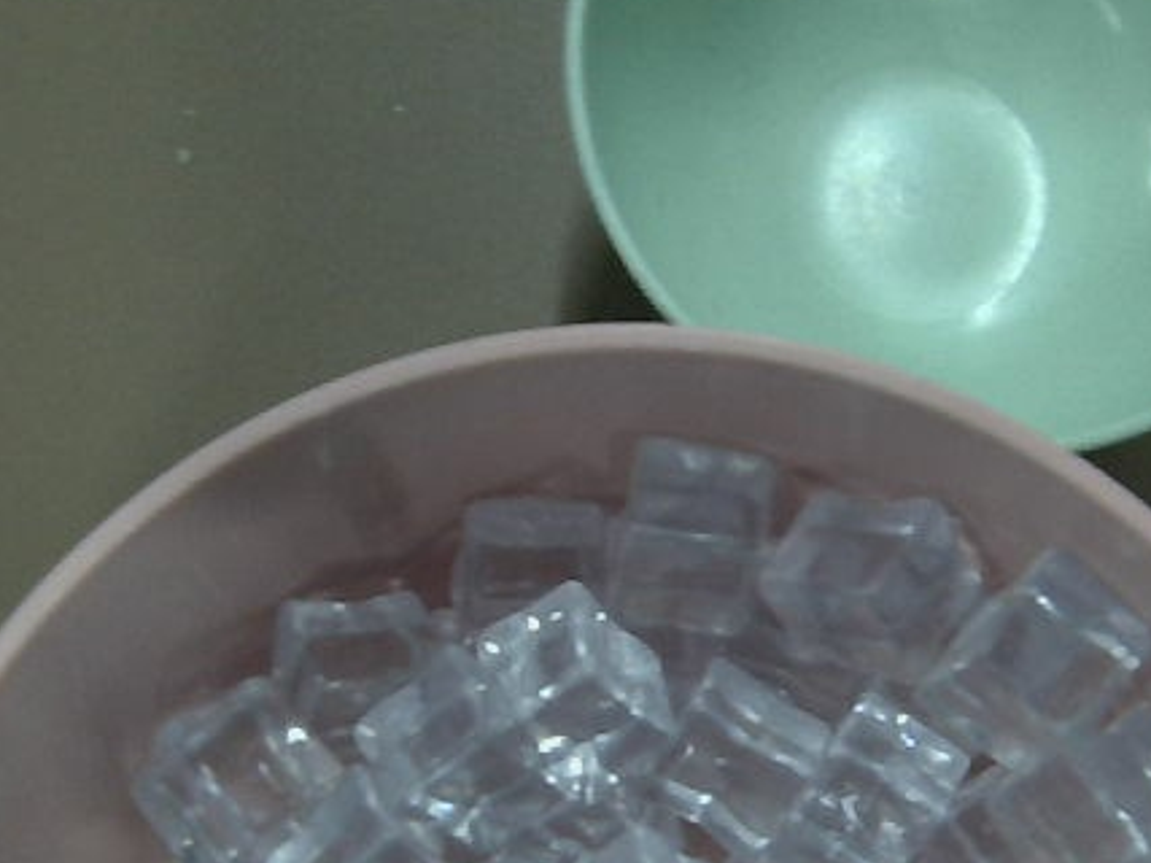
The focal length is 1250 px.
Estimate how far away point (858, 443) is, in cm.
17.3
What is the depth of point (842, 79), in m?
0.258
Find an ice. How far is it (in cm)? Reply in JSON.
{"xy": [869, 581], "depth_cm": 18.8}
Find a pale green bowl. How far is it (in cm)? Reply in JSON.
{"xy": [1055, 187], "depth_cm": 25.5}
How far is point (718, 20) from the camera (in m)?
0.246
